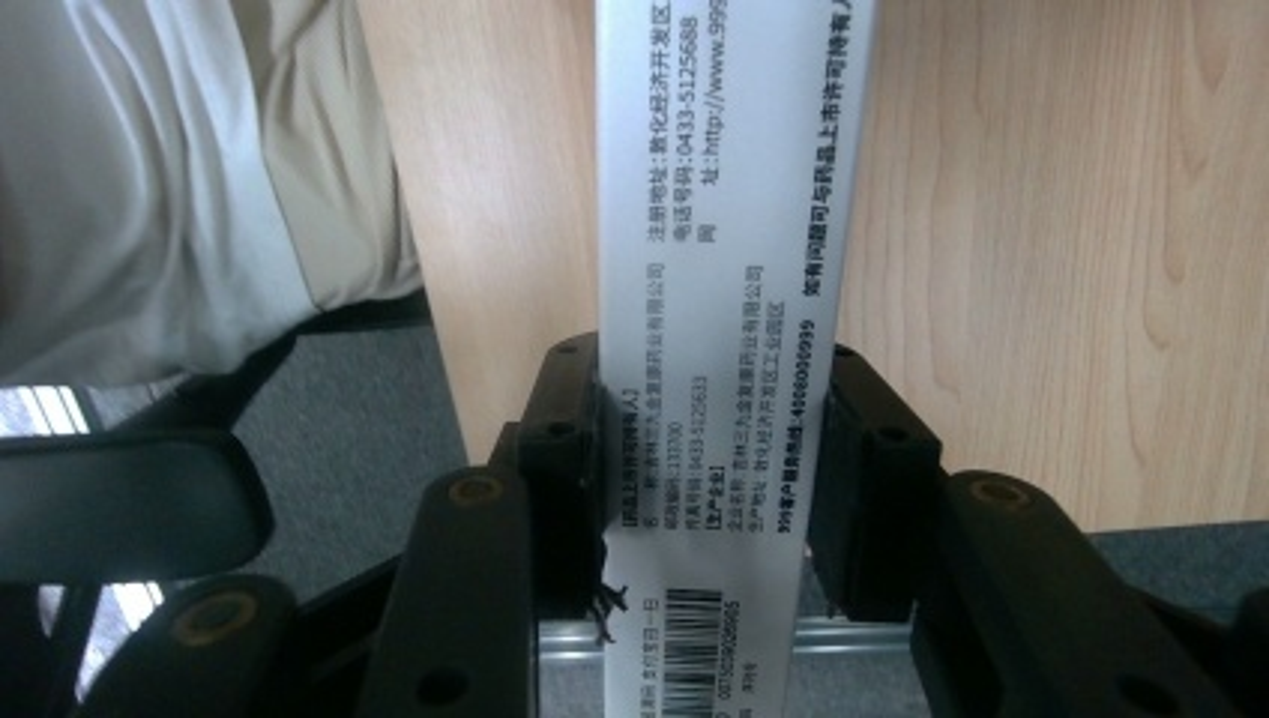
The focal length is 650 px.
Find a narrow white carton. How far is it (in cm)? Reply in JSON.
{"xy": [734, 79], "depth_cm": 7.3}
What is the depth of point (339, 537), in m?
1.123
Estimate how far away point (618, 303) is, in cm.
8.3
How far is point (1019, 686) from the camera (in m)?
0.052
